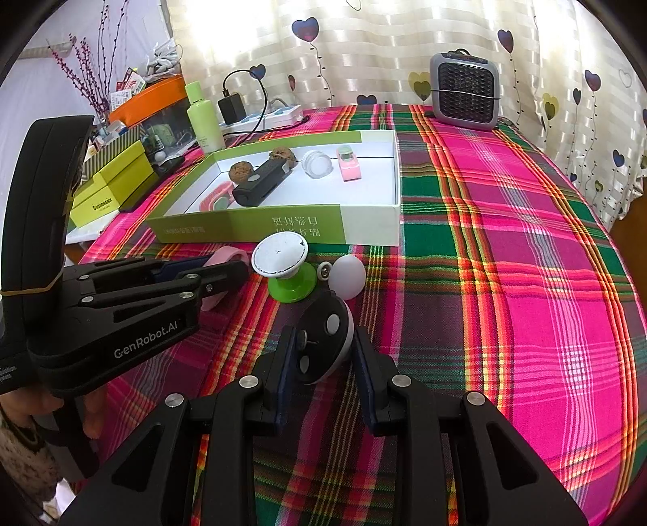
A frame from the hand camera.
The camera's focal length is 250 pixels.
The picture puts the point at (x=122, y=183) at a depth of 37.3 centimeters.
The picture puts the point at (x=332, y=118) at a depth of 40.9 centimeters.
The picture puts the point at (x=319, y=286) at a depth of 15.8 centimeters.
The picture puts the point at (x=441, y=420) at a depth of 6.2 centimeters.
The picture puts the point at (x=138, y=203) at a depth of 33.1 centimeters.
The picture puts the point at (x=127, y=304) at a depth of 8.2 centimeters.
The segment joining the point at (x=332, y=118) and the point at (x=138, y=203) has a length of 38.5 centimeters.
